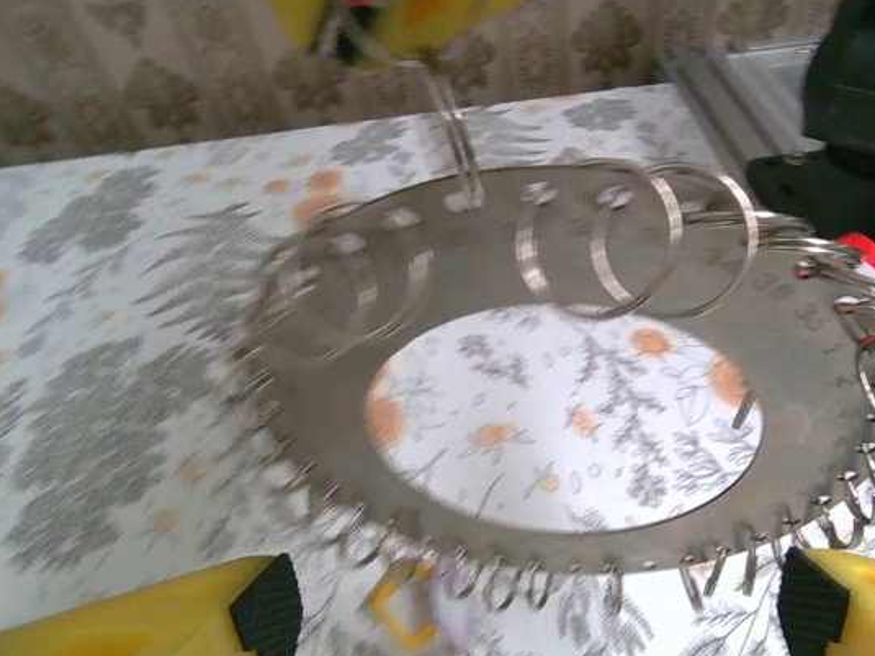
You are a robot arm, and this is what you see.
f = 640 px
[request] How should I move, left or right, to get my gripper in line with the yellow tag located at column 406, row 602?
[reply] left
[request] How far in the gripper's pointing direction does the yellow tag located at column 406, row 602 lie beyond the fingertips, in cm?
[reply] 12.6
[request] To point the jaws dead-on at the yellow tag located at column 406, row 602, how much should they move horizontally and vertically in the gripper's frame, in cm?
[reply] left: 5.3, down: 14.3
